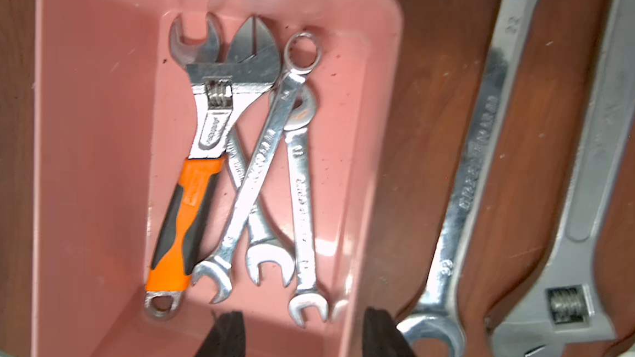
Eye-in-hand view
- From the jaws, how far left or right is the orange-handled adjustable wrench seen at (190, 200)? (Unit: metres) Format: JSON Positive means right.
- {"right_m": -0.080}
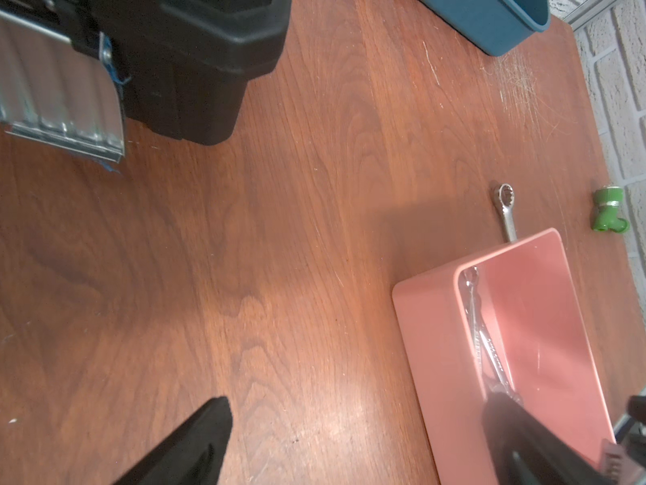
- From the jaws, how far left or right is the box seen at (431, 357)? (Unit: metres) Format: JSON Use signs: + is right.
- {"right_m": 0.056}
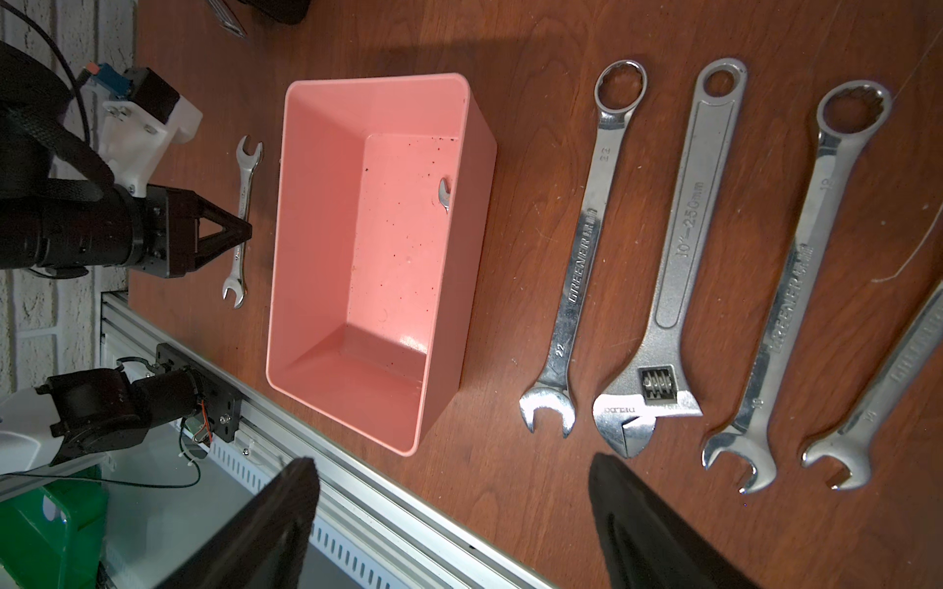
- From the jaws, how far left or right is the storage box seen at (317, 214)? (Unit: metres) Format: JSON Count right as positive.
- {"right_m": -0.127}
